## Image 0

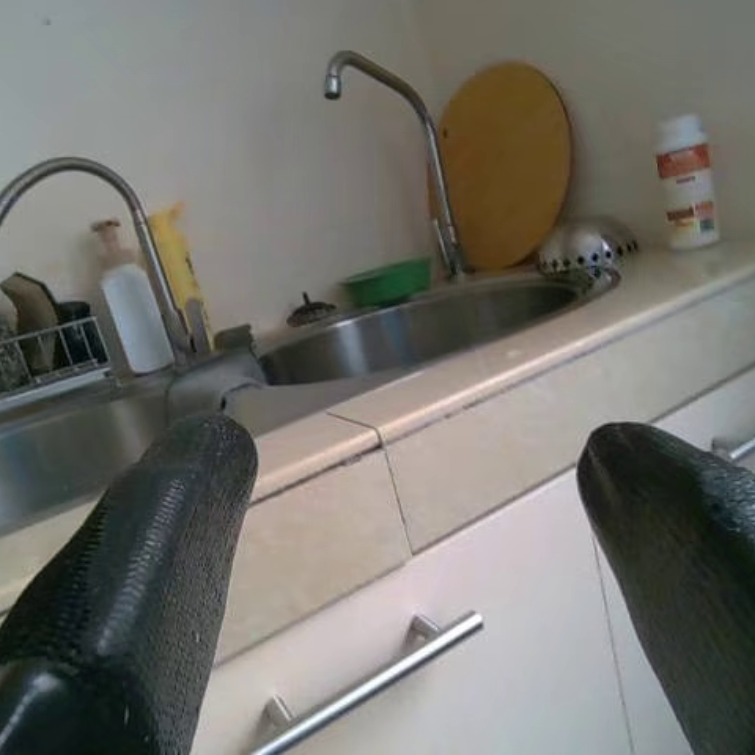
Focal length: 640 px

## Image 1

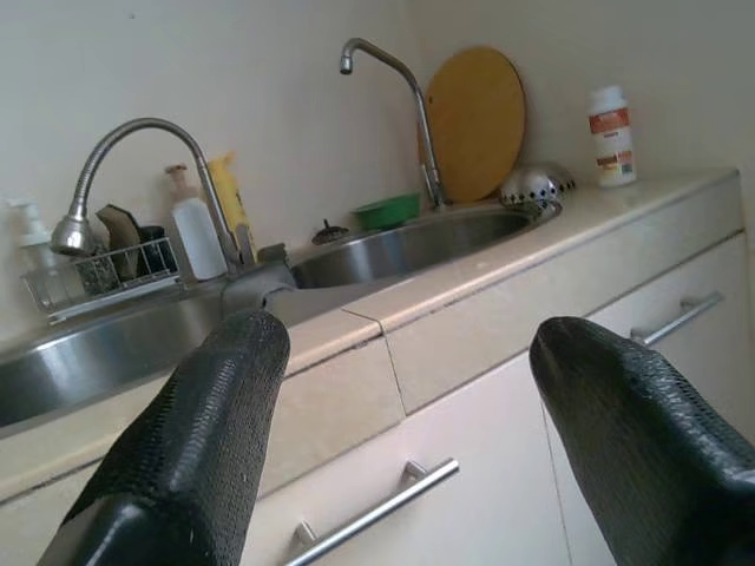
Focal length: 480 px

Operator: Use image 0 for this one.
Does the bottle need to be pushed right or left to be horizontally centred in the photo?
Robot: left
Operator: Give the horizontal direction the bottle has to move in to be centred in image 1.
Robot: left
